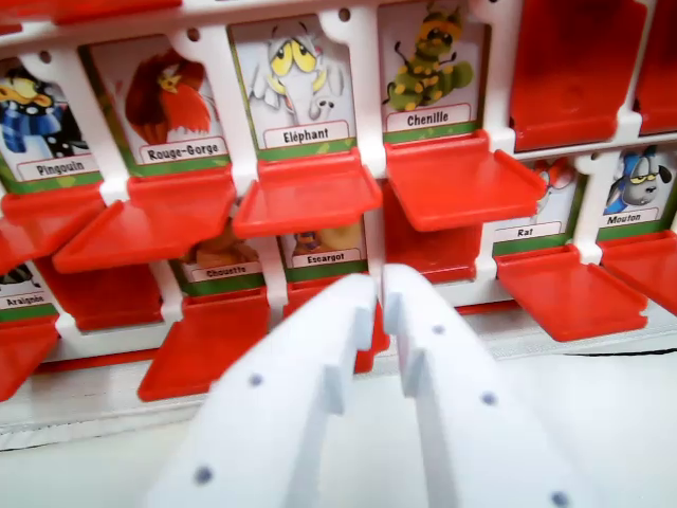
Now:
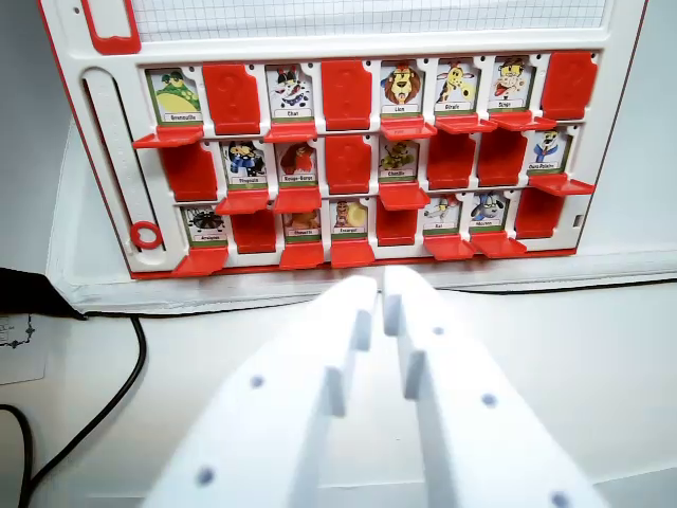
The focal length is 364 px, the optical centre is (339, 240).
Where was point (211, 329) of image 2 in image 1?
[71, 472]
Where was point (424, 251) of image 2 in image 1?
[497, 291]
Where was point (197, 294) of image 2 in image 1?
[30, 412]
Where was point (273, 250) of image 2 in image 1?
[158, 319]
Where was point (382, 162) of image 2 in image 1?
[390, 91]
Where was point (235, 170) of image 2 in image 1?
[19, 147]
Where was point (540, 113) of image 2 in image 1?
out of view
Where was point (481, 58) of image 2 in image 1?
out of view
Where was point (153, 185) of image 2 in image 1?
out of view
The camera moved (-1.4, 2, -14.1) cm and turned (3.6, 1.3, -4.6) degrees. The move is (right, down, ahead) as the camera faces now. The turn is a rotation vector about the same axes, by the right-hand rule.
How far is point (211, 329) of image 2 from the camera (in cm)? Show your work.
In image 1: (71, 472)
Lens distortion: small
With the camera's turn undone = (71, 472) rotated by (-3.6, -1.3, 4.6) degrees = (26, 486)
Disparity in x = 26 - 211 = -185 px
Pixels from centre = 26 - 339 = -313 px
Depth = (focal length × move right - pixels from centre × move ahead) / disparity = (364 × (-1.4) - (-313) × (-14.1)) / (-185) = (-509.6 - 4413.3) / (-185) = -4922.9 / (-185) = 26.6 cm
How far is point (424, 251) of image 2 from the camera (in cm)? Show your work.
In image 1: (497, 291)
Lens distortion: small
With the camera's turn undone = (497, 291) rotated by (-3.6, -1.3, 4.6) degrees = (484, 326)
Disparity in y = 326 - 251 = 75 px
Pixels from centre = 326 - 240 = 86 px
Depth = (focal length × move down - pixels from centre × move ahead) / disparity = (364 × 2 - 86 × (-14.1)) / 75 = (728 - (-1212.6)) / 75 = 1940.6 / 75 = 25.9 cm
